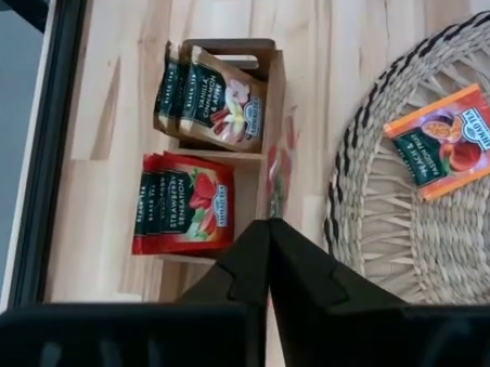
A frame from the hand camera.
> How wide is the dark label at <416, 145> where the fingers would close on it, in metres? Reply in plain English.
Width-wise, the dark label at <416, 145> comes in at 0.026 metres.
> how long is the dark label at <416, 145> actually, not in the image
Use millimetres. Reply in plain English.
The physical length of the dark label at <416, 145> comes to roughly 42 millimetres.
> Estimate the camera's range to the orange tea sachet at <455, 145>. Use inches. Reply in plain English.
Measured from the camera, the orange tea sachet at <455, 145> is 10.4 inches away.
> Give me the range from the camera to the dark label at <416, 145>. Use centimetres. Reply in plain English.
The dark label at <416, 145> has a depth from the camera of 27.0 centimetres.
